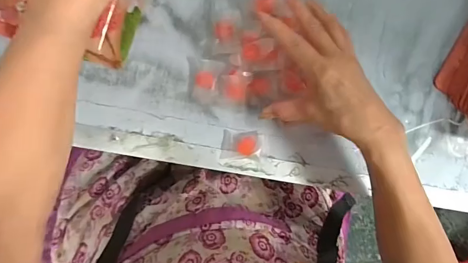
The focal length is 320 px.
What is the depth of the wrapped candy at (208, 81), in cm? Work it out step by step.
Edge pixels: (206, 58), (206, 104)
True span ~ 5.2 cm
Span in the image = 104 - 58 = 46 px
Depth = focal length * true span / span in the image = 320 * 5.2 / 46 = 36.2 cm
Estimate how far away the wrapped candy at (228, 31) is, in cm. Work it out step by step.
Edge pixels: (227, 10), (224, 53)
True span ~ 5.0 cm
Span in the image = sqrt((227 - 224)**2 + (53 - 10)**2) = 43 px
Depth = focal length * true span / span in the image = 320 * 5.0 / 43 = 37.2 cm
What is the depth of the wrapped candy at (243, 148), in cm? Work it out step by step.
Edge pixels: (219, 154), (261, 154)
True span ~ 4.9 cm
Span in the image = 261 - 219 = 42 px
Depth = focal length * true span / span in the image = 320 * 4.9 / 42 = 37.3 cm
